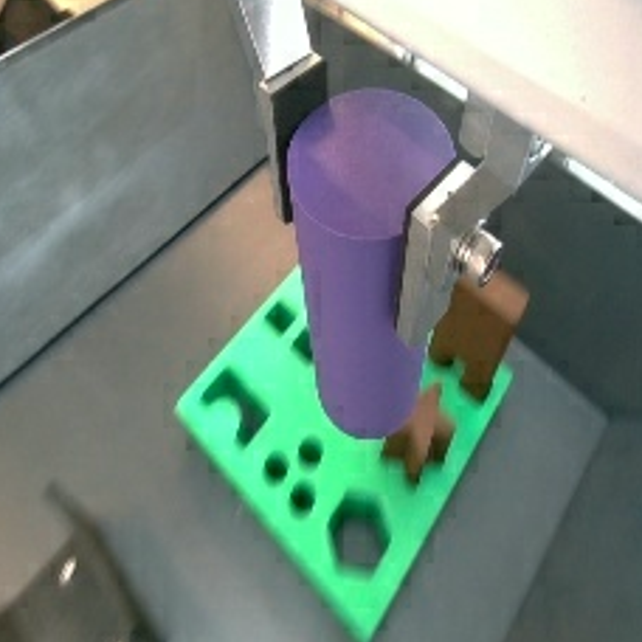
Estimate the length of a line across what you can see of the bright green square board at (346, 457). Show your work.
Physical size: about 23.9 cm
Edge pixels: (199, 377), (441, 509)
Size in pixels = sqrt((441 - 199)^2 + (509 - 377)^2) = 276 px
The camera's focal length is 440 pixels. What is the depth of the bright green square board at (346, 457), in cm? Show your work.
Distance from the camera = focal length * physical size / size in pixels = 440 * 23.9 / 276 = 38.1 cm
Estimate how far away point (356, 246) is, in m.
0.118
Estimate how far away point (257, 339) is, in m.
0.441
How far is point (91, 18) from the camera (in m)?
0.517
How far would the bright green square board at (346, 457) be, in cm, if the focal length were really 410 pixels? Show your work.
Distance from the camera = focal length * physical size / size in pixels = 410 * 23.9 / 276 = 35.5 cm
